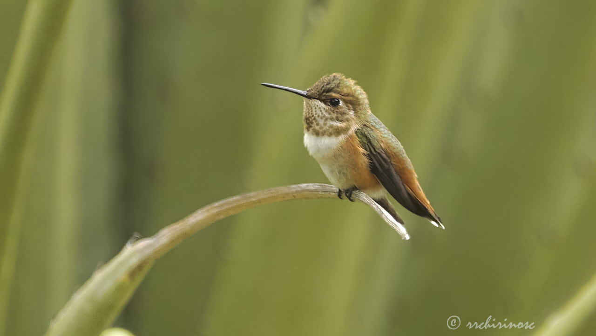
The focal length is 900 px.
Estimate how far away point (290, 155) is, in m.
0.375
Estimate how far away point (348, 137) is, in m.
0.321
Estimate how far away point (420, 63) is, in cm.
37.2
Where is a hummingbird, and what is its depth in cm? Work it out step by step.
Pixel: (357, 146)
Opposite edges: (270, 84), (442, 227)
Apparent size = √((442 - 270)² + (227 - 84)²) = 224 px
Real size ≈ 7.9 cm
Distance = focal length × real size / apparent size = 900 × 7.9 / 224 = 31.7 cm
